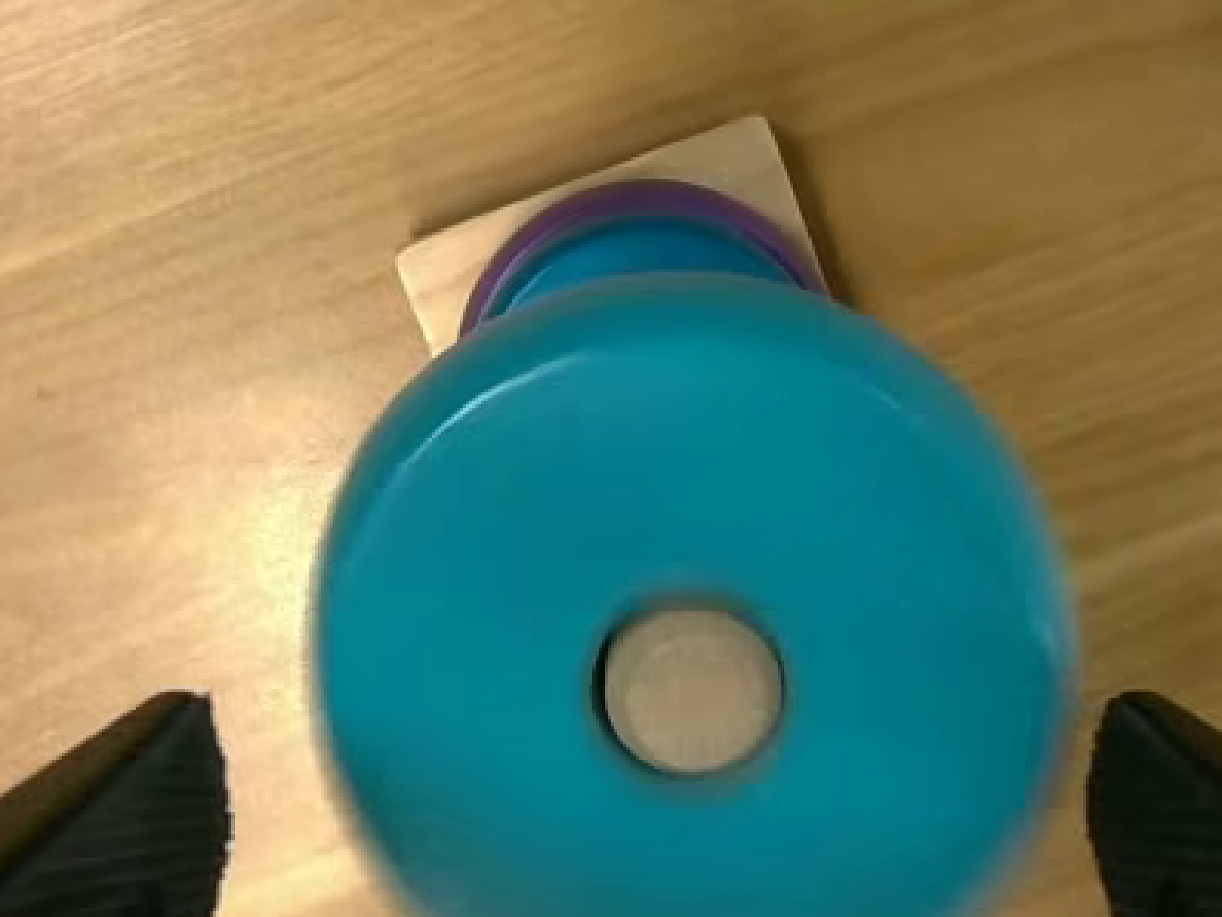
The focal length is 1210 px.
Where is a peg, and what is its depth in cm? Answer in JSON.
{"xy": [689, 690], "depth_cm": 9.9}
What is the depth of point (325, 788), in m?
0.29
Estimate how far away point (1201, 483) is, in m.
0.29
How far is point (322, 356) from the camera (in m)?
0.28
